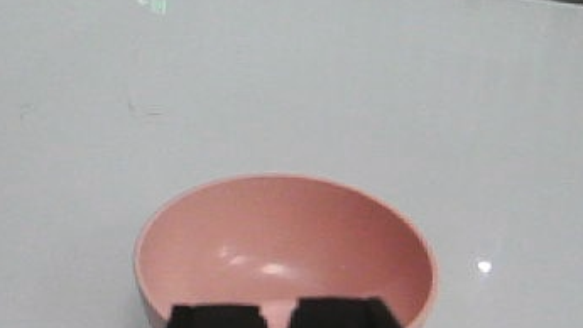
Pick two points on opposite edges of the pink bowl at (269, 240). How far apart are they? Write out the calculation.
Actual size ≈ 13.2 cm
Edges: (141, 287), (421, 237)
Apparent size = √((421 − 141)² + (287 − 237)²) = 284 px
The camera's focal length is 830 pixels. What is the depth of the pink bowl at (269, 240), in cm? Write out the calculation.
Distance = focal length × actual size / apparent size = 830 × 13.2 / 284 = 38.6 cm
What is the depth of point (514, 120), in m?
0.626
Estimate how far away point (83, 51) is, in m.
0.690
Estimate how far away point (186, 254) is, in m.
0.415
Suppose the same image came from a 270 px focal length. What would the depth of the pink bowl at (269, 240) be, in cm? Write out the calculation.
Distance = focal length × actual size / apparent size = 270 × 13.2 / 284 = 12.5 cm
